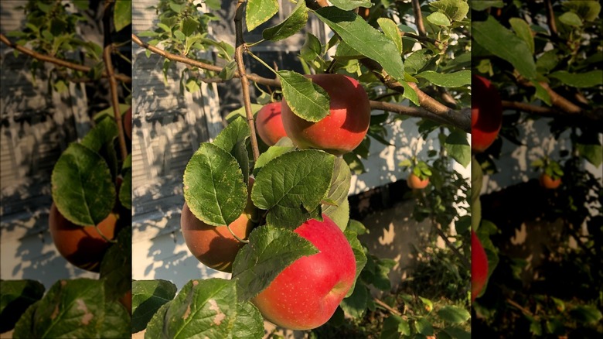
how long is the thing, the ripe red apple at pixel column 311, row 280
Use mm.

83 millimetres

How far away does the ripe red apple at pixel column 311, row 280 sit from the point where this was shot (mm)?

570 millimetres

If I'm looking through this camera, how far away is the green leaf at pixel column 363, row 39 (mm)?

591 millimetres

